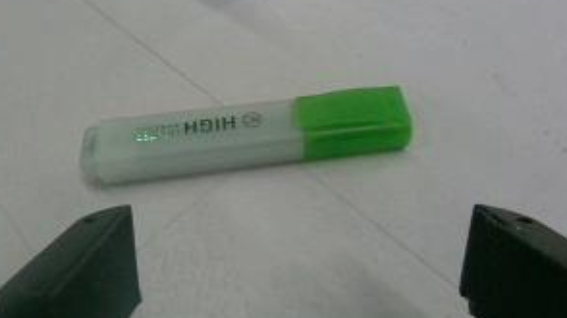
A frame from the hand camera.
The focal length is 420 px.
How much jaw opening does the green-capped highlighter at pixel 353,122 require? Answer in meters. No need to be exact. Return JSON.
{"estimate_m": 0.02}

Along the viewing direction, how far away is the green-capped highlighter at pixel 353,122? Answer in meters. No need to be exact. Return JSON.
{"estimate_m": 0.15}

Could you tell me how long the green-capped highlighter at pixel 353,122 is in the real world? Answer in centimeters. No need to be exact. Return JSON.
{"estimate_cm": 12}

